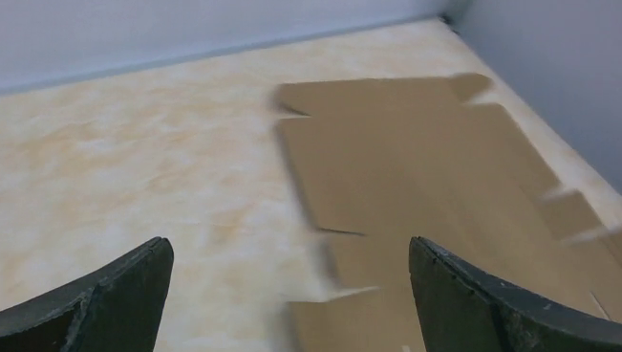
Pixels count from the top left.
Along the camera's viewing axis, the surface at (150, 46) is 0.536 metres out.
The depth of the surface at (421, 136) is 0.582 metres.
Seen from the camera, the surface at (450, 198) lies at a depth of 0.527 metres.
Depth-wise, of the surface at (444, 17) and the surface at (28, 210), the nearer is the surface at (28, 210).
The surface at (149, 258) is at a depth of 0.123 metres.
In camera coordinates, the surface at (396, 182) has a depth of 0.520 metres.
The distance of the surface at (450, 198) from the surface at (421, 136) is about 0.102 metres.
